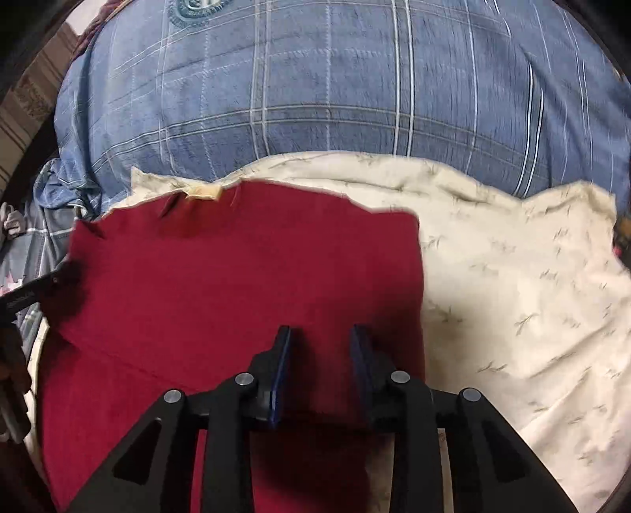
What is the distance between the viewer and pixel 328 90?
0.199m

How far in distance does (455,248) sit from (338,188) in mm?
125

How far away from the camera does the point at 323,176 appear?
0.239m

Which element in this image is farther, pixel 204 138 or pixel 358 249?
pixel 204 138

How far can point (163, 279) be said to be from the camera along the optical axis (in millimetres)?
155

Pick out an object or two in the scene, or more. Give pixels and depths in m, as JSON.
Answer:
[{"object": "cream sheet", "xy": [513, 276], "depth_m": 0.142}]

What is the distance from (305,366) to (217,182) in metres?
0.234

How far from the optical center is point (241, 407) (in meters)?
0.065

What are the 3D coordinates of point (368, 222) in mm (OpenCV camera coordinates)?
(35, -34, 169)

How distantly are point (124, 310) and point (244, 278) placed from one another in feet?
0.347

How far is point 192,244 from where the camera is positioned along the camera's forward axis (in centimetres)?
17.5

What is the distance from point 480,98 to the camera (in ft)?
0.523

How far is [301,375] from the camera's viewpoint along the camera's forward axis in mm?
108

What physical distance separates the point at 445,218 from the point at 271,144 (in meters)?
0.198

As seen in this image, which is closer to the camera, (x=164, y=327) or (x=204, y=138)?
(x=164, y=327)

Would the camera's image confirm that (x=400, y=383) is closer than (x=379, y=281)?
Yes

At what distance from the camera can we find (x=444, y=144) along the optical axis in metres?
0.202

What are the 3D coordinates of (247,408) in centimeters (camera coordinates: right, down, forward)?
(-2.4, 4.5, 6.7)
